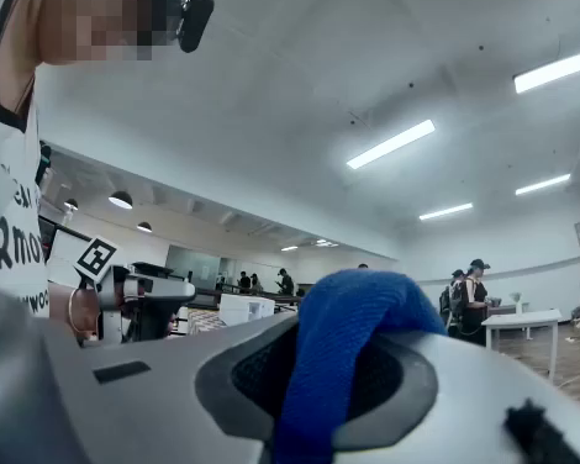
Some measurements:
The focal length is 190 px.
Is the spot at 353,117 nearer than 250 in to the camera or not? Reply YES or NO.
YES
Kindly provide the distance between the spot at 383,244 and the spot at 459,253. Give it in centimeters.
Close to 218.5 cm.
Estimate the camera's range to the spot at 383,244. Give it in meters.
Estimated at 4.707 m.
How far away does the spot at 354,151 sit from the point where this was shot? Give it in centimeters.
Maybe 317.2 cm.
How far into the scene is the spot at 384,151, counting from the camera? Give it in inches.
About 78.1 in from the camera.
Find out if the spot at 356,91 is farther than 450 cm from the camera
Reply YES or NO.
NO
